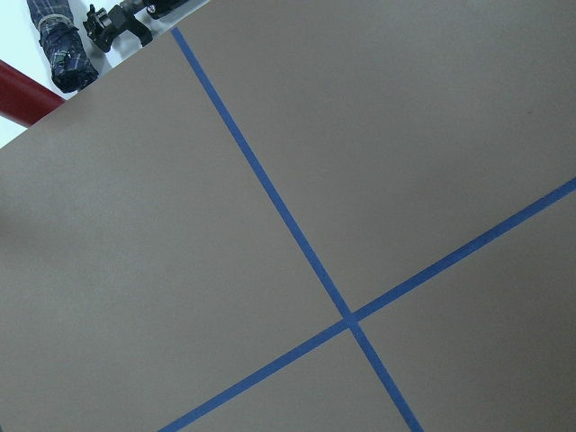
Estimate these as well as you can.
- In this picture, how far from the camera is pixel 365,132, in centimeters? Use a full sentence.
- Along the camera's viewing axis, pixel 365,132 is 44.1 centimeters out.
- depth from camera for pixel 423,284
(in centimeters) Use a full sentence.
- The camera is separated from pixel 423,284 by 40.6 centimeters.
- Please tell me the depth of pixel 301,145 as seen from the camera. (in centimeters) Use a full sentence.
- The z-distance from the camera to pixel 301,145 is 45.2 centimeters.
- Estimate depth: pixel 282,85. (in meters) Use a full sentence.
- The camera sees pixel 282,85 at a depth of 0.467 meters.
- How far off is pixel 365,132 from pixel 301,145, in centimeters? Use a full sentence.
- The real-world distance between pixel 301,145 and pixel 365,132 is approximately 7.0 centimeters.
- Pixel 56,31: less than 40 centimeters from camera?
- no
